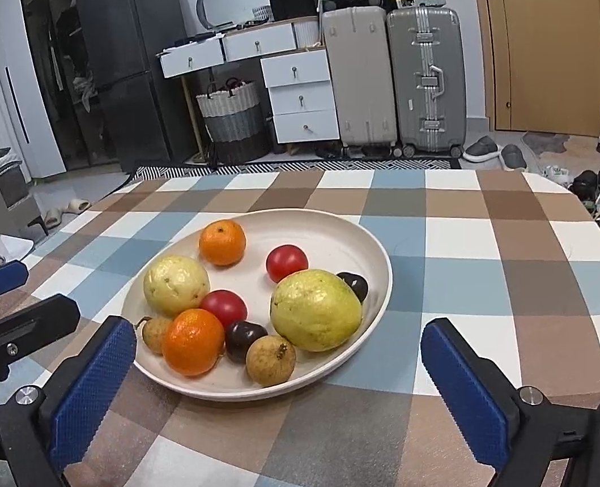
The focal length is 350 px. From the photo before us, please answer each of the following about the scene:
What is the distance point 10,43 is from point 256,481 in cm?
414.6

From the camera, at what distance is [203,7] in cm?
205.6

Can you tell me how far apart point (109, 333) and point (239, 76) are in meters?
2.563

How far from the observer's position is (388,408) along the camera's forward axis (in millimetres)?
171

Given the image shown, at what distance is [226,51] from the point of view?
1737 millimetres

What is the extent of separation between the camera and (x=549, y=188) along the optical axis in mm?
335

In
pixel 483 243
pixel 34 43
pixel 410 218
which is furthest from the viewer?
pixel 34 43

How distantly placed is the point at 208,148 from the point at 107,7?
1.324 m

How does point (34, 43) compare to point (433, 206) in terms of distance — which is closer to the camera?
point (433, 206)

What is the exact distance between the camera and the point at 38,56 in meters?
2.256

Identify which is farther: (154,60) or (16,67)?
(16,67)

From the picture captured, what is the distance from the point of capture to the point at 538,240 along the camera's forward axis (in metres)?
0.264

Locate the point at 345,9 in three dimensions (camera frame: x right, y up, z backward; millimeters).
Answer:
(250, 1171, -1452)

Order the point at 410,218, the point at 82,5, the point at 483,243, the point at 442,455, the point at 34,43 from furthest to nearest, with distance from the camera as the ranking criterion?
the point at 34,43, the point at 82,5, the point at 410,218, the point at 483,243, the point at 442,455

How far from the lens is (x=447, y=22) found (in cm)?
132.3

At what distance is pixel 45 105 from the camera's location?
2570 mm

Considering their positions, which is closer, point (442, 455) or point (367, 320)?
point (442, 455)

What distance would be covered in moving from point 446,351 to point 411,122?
181.4 cm

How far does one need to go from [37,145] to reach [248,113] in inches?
106.07

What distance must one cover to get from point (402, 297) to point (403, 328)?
30 mm

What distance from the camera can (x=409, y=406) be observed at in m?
0.169

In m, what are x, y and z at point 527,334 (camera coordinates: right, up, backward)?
(0.150, -0.061, -0.188)

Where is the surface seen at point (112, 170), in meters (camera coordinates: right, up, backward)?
(-1.699, 0.655, -2.779)
